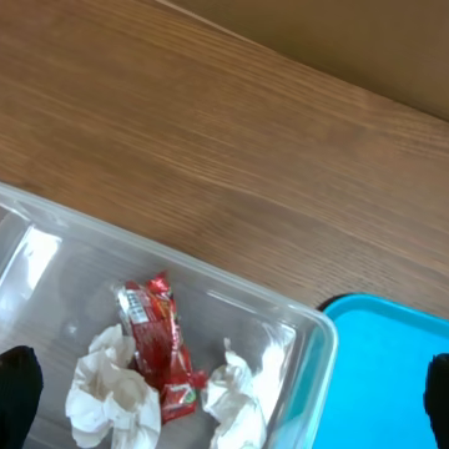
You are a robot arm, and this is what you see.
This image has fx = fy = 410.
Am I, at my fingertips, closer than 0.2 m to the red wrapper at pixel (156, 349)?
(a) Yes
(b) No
b
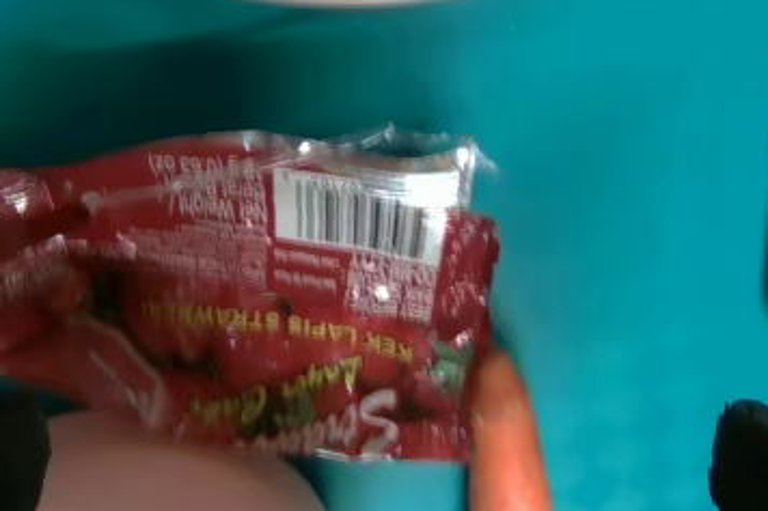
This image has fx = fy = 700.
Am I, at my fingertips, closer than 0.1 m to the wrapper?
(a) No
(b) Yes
b
